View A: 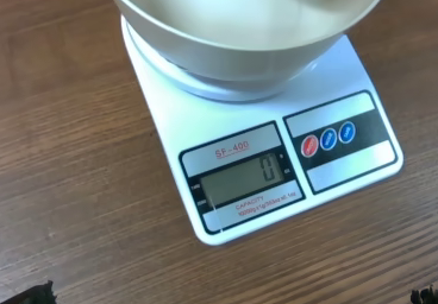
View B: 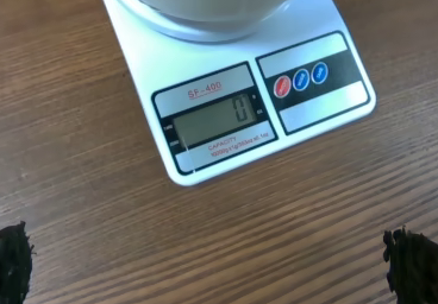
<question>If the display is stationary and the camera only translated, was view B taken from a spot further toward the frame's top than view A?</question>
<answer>no</answer>
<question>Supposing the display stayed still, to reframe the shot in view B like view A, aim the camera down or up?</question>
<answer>up</answer>
